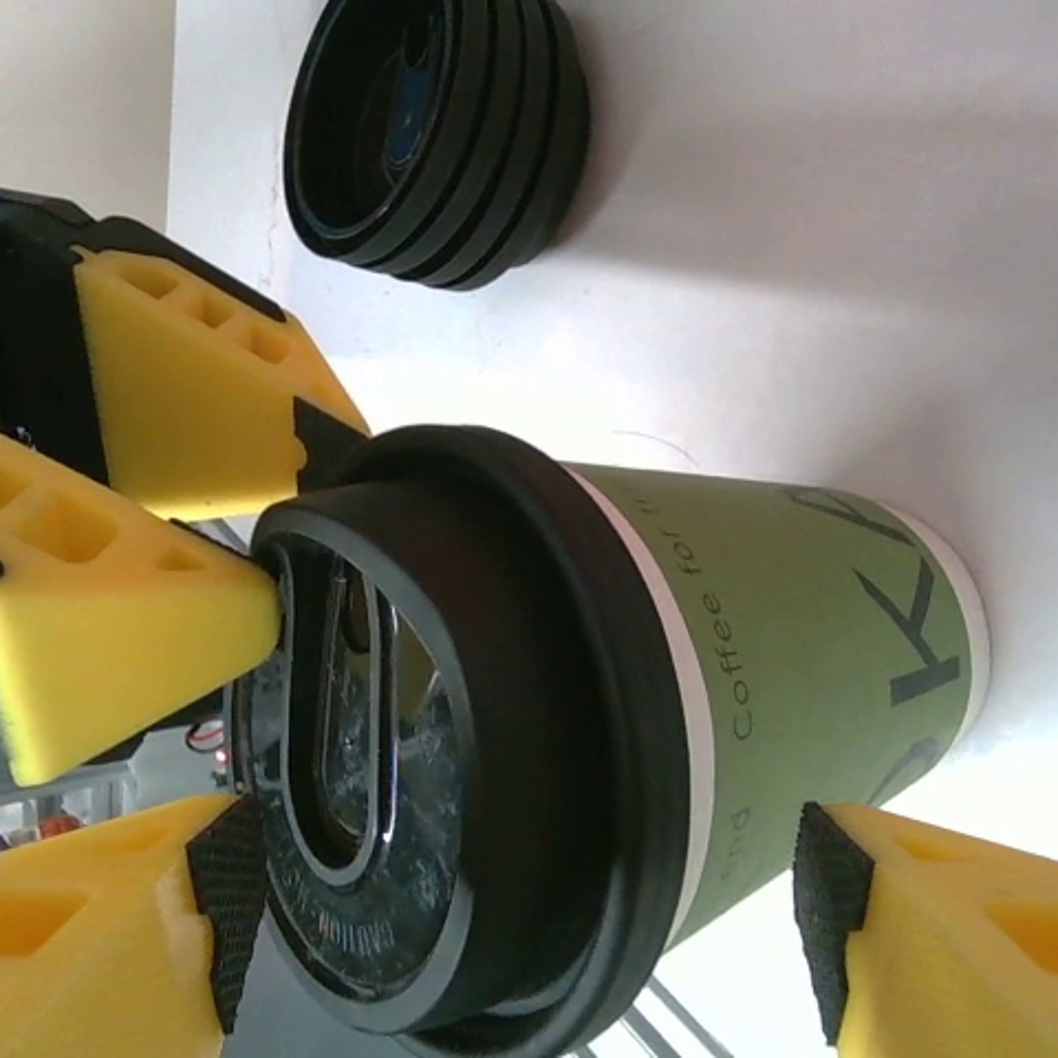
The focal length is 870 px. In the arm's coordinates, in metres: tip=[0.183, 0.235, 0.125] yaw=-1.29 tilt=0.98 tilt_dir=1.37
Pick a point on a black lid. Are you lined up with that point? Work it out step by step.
Black lid: at (466, 715)
Spot straight below the gripper: (530, 838)
Error right in the image ≈ -0.003 m
Error up in the image ≈ 0.013 m
Image right, in the arm's axes = (cos(yaw), sin(yaw)) = (cos(-1.29), sin(-1.29)) = (0.277, -0.961)
Image up, in the arm's axes = (-sin(yaw), cos(yaw)) = (0.961, 0.277)
Move = error right × image right + error up × image up = -0.003 × (0.277, -0.961) + 0.013 × (0.961, 0.277) = (0.012, 0.006) m
Goal = tip + move = (0.183, 0.235) + (0.012, 0.006) = (0.195, 0.241) m
Distance to move = √(0.012² + 0.006²) = 0.013 m
Lined up (within 0.02 m)? 0.013 < 0.02, so yes
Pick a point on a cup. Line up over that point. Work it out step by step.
Cup: at (549, 710)
Spot straight below the gripper: (530, 838)
Error right in the image ≈ -0.001 m
Error up in the image ≈ 0.013 m
Image right, in the arm's axes = (cos(yaw), sin(yaw)) = (cos(-1.29), sin(-1.29)) = (0.277, -0.961)
Image up, in the arm's axes = (-sin(yaw), cos(yaw)) = (0.961, 0.277)
Move = error right × image right + error up × image up = -0.001 × (0.277, -0.961) + 0.013 × (0.961, 0.277) = (0.012, 0.005) m
Goal = tip + move = (0.183, 0.235) + (0.012, 0.005) = (0.195, 0.240) m
Distance to move = √(0.012² + 0.005²) = 0.013 m
Lined up before the move (within 0.02 m)? 0.013 < 0.02, so yes
